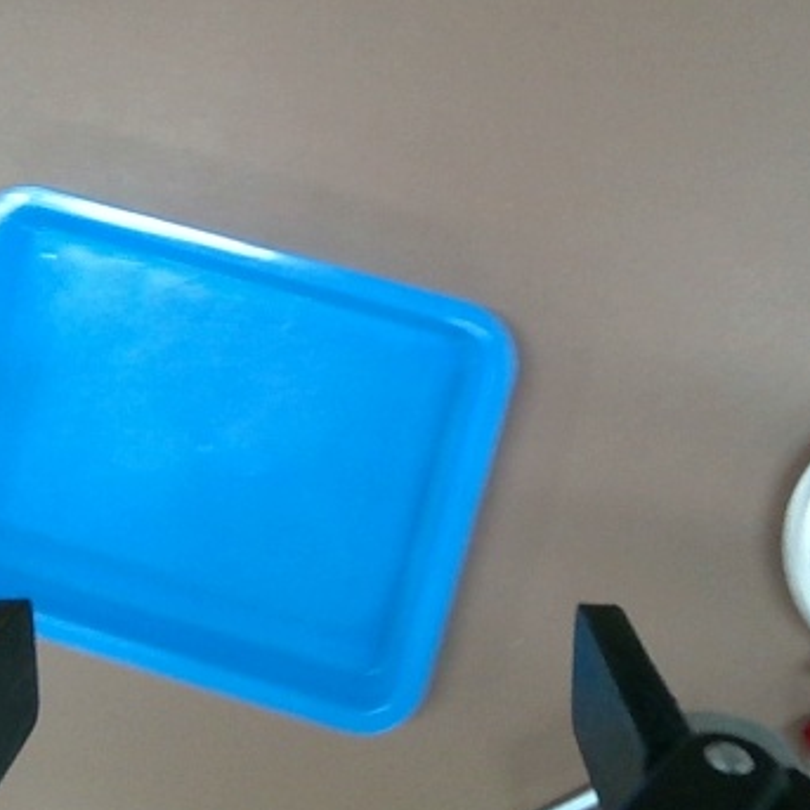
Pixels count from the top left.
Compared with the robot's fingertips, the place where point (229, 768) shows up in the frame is lower.
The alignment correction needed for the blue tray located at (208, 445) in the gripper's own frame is 3.4 in to the left and 2.3 in down.
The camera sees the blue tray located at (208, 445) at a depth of 22.5 in.
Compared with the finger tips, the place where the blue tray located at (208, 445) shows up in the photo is higher.
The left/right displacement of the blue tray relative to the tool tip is 3.4 in to the left.
